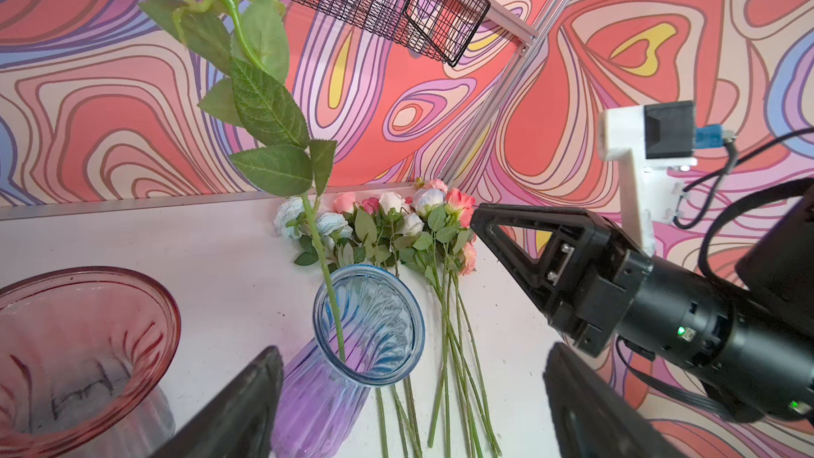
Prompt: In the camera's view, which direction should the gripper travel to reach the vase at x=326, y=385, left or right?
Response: left

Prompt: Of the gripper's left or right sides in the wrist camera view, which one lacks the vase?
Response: right

